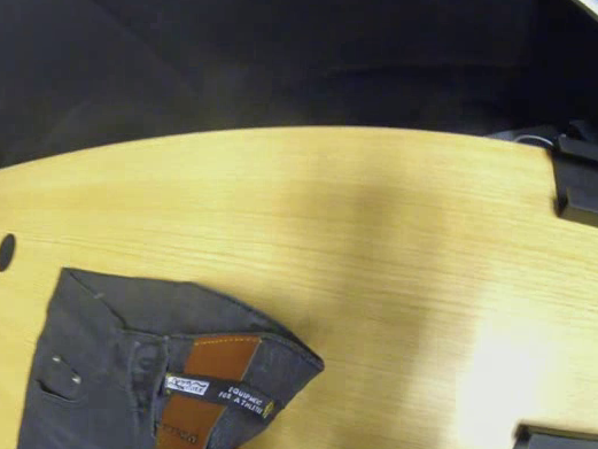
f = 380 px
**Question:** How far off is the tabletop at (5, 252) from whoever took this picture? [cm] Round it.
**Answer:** 34cm

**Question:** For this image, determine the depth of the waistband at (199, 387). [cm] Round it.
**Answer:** 11cm

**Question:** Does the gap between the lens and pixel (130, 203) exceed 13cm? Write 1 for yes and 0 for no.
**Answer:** 1

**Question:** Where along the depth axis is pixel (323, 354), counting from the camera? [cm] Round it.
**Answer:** 20cm

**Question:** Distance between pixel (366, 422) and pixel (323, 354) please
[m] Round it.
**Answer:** 0.05m

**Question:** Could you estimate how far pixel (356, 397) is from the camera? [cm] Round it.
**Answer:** 19cm

